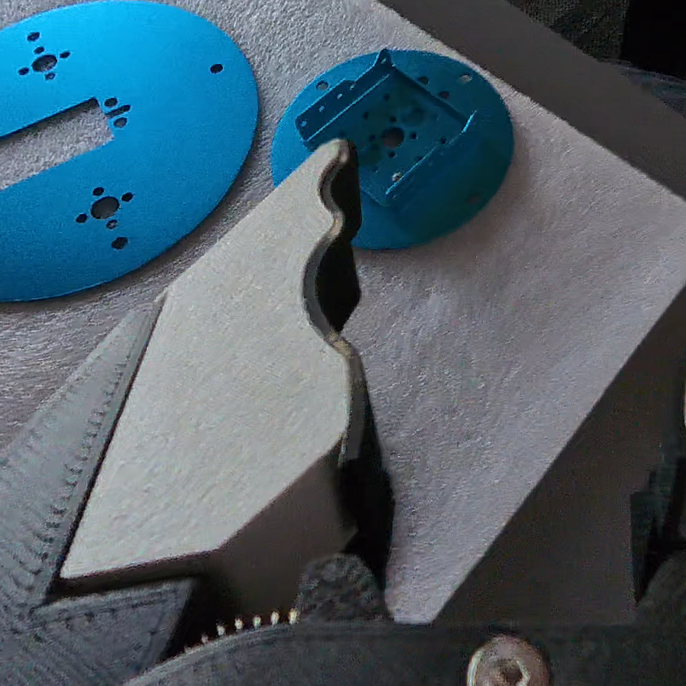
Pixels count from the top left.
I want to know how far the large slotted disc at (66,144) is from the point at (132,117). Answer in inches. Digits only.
0.9
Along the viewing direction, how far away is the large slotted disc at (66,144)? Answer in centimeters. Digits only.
25.5
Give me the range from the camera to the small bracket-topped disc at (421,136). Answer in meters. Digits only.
0.222
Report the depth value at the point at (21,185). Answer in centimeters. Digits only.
25.1
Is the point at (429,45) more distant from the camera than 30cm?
no
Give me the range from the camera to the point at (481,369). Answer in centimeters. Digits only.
19.8
